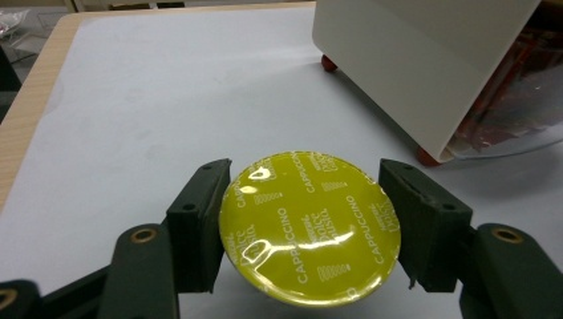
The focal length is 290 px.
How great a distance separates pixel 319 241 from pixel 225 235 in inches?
0.91

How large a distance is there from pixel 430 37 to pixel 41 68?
32.6cm

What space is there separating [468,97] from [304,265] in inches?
4.47

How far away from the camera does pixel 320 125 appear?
19.9 cm

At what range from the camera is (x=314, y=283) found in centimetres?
6.3

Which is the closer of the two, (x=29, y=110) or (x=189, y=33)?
(x=29, y=110)

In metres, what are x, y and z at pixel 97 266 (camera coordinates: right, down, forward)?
(-0.079, 0.046, 0.122)

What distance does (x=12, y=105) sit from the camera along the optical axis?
22.5 centimetres

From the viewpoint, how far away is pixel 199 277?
70 millimetres

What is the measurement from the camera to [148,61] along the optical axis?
248 mm

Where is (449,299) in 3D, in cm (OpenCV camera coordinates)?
(6.7, 5.5, 11.3)

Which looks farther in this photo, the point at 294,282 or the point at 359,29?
the point at 359,29

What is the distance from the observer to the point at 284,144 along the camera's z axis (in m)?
0.18

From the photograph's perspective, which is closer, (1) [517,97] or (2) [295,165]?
(2) [295,165]

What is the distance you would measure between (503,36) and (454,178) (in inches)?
3.43

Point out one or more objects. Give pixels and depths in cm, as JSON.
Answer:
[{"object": "yellow capsule", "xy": [310, 226], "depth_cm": 7.1}]

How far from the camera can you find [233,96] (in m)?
0.22

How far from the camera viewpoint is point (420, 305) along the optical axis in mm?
119
